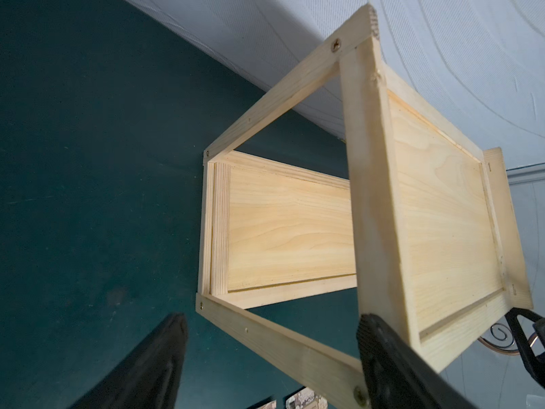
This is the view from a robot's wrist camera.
Between the spot at (390, 151) and the spot at (476, 329), the object deeper in the scene is the spot at (476, 329).
The z-distance from the camera to the spot at (281, 222) is 32.2 cm.
Comparing the spot at (426, 13) and the spot at (454, 383), the smaller distance from the camera belongs to the spot at (426, 13).
The z-distance from the camera to the spot at (198, 296) is 25.2 cm.
The spot at (167, 341) appears at a camera distance of 8.1 cm.
The vector from the spot at (426, 13) to the spot at (281, 222) has a length of 27.4 cm.
